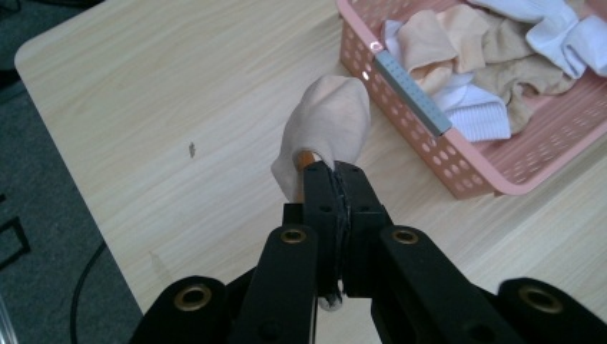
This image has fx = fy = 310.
the point at <461, 136>/the point at <176, 247> closer to camera = point at <461, 136>
the point at <345, 273> or the point at <232, 144> in front = point at <345, 273>
measured distance the point at <232, 144> to the point at <59, 55> (centimetres) = 22.4
distance camera to the point at <175, 327> (centimetres) = 5.2
